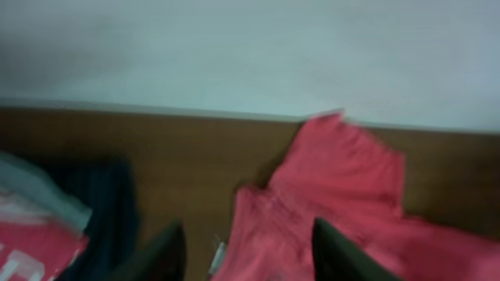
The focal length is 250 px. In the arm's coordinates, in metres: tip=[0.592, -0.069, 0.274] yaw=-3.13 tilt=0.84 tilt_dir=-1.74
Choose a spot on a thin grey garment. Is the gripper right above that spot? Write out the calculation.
Thin grey garment: pixel (25, 179)
Spot straight below the gripper: (209, 236)
Error right in the picture ≈ -0.199 m
Error up in the picture ≈ 0.052 m
Picture right, in the arm's axes = (cos(yaw), sin(yaw)) = (cos(-3.13), sin(-3.13)) = (-1.000, -0.012)
Picture up, in the arm's axes = (-sin(yaw), cos(yaw)) = (0.012, -1.000)
Move = error right × picture right + error up × picture up = -0.199 × (-1.000, -0.012) + 0.052 × (0.012, -1.000) = (0.200, -0.050) m
Goal = tip + move = (0.592, -0.069) + (0.200, -0.050) = (0.792, -0.119) m
Distance to move = √(0.200² + (-0.050)²) = 0.206 m
Lined up (within 0.02 m)? 0.206 ≥ 0.02, so no
